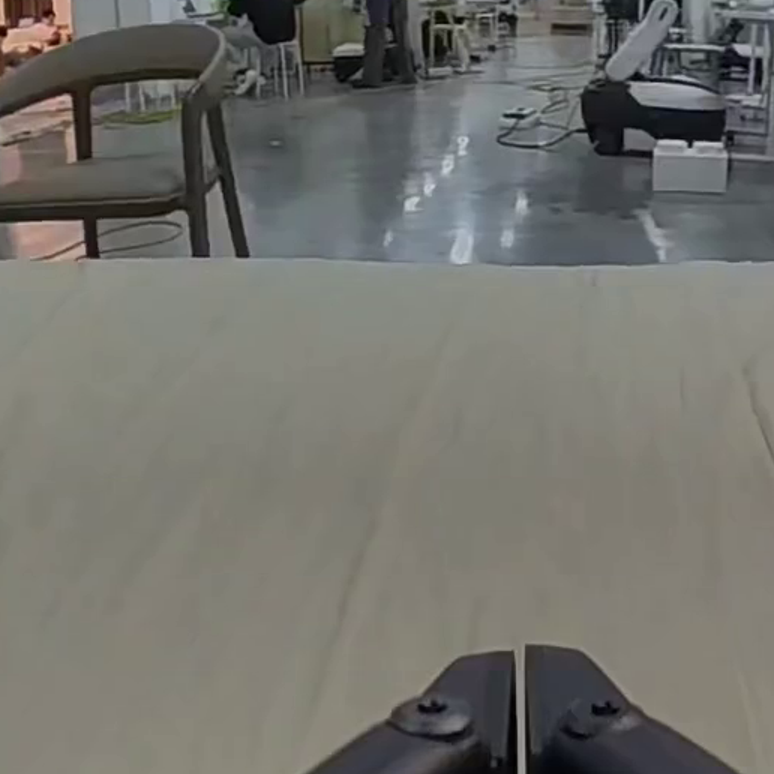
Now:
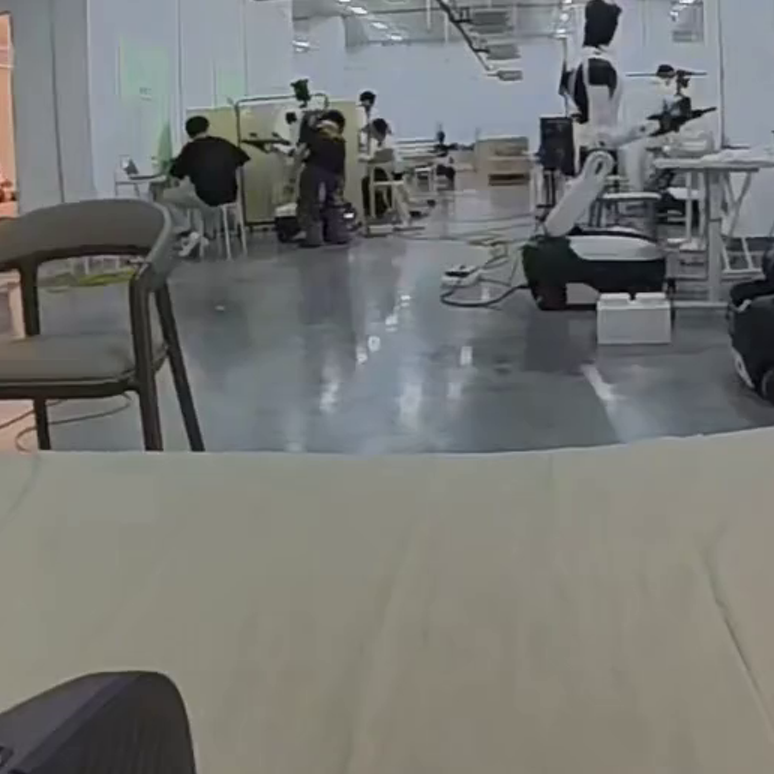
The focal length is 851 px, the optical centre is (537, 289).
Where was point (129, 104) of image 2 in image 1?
out of view
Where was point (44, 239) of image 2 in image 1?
[97, 63]
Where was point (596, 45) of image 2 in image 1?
out of view
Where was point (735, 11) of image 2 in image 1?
out of view
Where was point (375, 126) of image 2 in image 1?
out of view
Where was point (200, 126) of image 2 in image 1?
out of view
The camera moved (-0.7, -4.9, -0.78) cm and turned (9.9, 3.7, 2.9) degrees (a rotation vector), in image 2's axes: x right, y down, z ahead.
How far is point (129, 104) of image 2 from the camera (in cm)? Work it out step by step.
Same point in image 1: out of view, so can't triangulate
Depth ≈ 704.2 cm
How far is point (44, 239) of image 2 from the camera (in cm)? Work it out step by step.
Same point in image 1: (97, 63)
Lens distortion: too large to triangulate
Depth ≈ 188.1 cm
